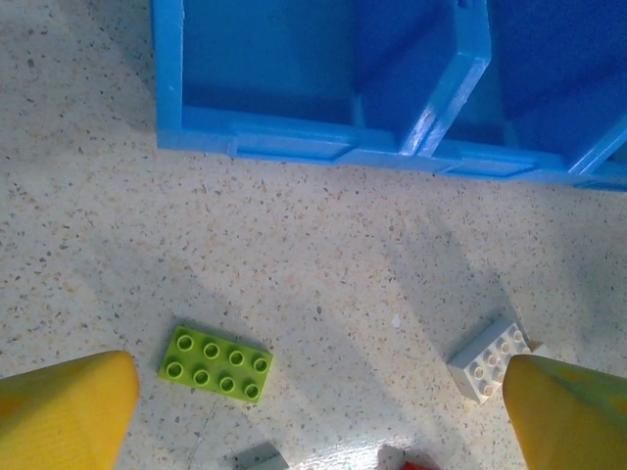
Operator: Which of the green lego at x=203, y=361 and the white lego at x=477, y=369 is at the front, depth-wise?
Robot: The nearer one is the green lego.
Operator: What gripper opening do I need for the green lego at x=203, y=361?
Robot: I'd put it at 3.1 centimeters.
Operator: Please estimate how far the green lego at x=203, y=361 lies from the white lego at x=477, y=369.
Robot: About 19.9 centimeters.
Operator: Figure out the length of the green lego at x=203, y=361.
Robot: Roughly 6.2 centimeters at its longest.
